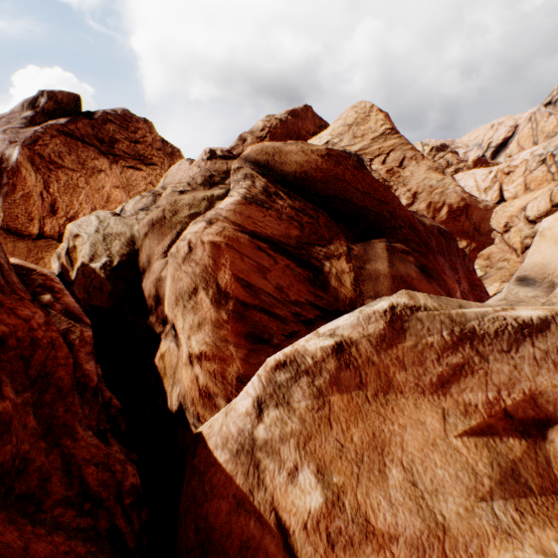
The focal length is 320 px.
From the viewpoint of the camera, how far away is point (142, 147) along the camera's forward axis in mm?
33248

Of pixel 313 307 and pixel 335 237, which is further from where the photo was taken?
pixel 335 237

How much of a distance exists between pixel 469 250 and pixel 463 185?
4718 cm

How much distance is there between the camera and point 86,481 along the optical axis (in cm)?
423

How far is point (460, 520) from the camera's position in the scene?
3219 mm

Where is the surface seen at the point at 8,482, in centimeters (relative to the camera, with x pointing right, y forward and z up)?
(-273, 325, -206)

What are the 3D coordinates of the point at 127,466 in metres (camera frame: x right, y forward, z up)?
(-2.43, 5.13, -3.03)

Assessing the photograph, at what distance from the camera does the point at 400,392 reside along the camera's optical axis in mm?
3949

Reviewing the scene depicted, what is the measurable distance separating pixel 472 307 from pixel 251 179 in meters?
7.71

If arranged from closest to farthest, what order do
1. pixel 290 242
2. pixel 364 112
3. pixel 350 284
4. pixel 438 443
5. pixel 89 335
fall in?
pixel 438 443 < pixel 89 335 < pixel 350 284 < pixel 290 242 < pixel 364 112

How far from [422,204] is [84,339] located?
1374 inches

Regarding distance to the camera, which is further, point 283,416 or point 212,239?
point 212,239

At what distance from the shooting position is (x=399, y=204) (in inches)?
420

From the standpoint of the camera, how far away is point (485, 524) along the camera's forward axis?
3.17 m

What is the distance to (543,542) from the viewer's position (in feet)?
9.74

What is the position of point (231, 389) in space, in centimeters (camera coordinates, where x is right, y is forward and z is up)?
(-90, 606, -210)

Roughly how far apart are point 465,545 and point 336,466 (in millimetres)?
1404

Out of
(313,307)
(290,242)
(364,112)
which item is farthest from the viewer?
(364,112)

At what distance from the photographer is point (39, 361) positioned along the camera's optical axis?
13.5ft

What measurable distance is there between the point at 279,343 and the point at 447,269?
22.5ft

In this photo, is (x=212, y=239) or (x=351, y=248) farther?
(x=351, y=248)

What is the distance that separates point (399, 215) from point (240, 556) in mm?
9821

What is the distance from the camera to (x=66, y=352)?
464 cm
